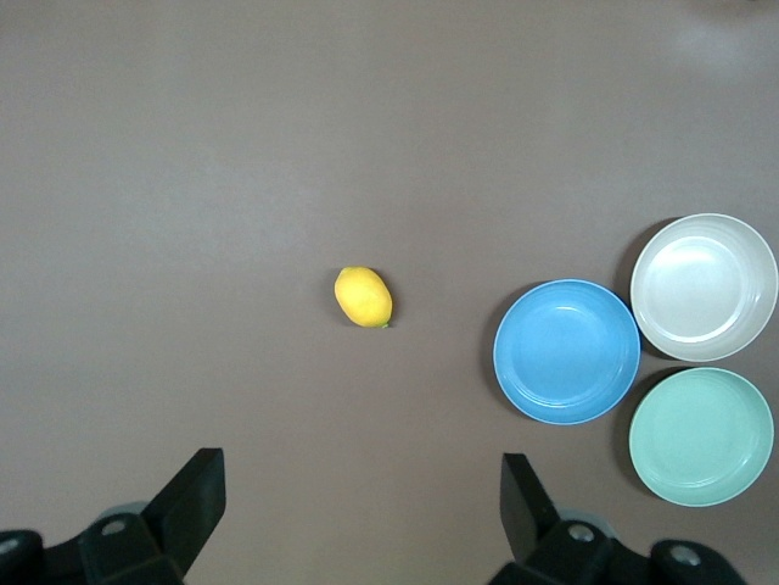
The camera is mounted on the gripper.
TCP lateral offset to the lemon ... 1 inch left
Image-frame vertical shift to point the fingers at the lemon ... up
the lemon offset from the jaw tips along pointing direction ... 17 inches
